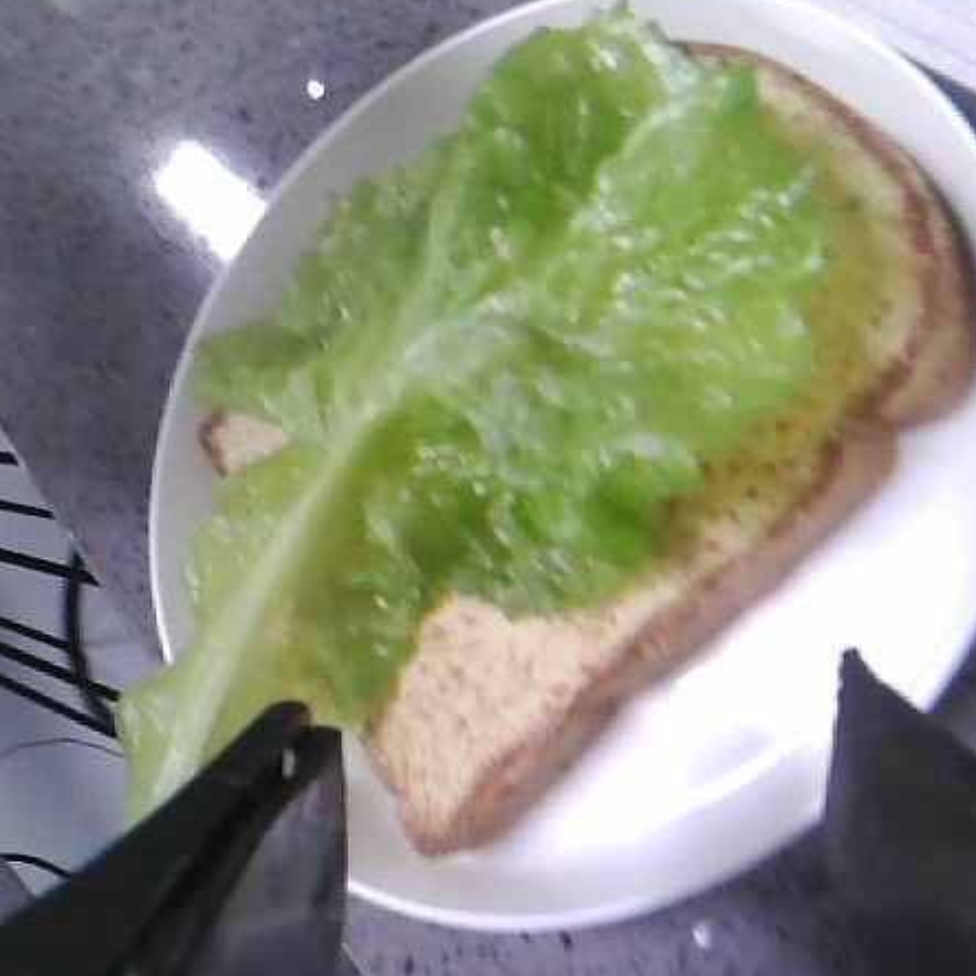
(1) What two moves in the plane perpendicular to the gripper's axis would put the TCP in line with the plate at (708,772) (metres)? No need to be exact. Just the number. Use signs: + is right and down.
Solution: (+0.02, +0.04)
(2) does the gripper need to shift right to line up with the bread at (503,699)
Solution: No.
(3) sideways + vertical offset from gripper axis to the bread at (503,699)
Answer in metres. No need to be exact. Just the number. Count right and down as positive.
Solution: (-0.01, +0.03)
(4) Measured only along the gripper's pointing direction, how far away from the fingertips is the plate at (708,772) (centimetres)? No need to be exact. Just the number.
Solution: 6
